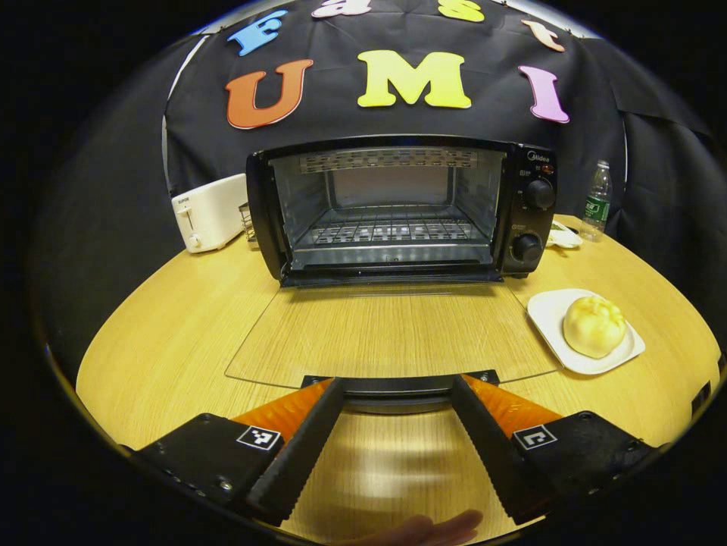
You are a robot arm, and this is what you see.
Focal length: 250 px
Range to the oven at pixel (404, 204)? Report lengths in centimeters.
41.5
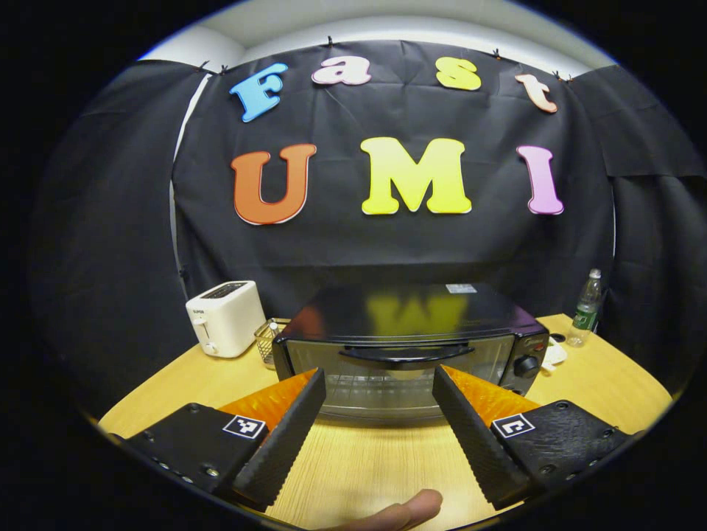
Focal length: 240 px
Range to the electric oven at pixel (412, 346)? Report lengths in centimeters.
20.9
